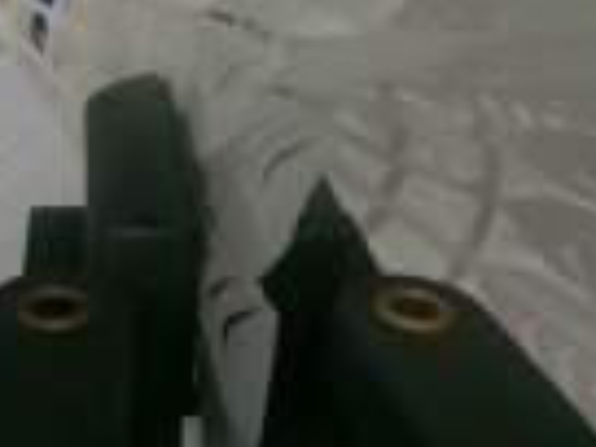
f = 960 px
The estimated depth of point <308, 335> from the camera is 8.2 centimeters.
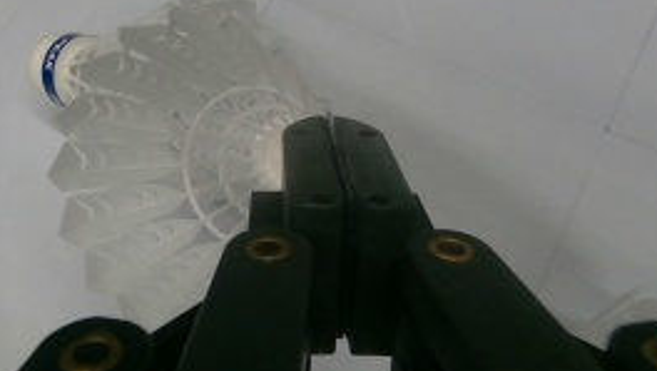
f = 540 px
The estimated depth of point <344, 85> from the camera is 18.4 centimeters.
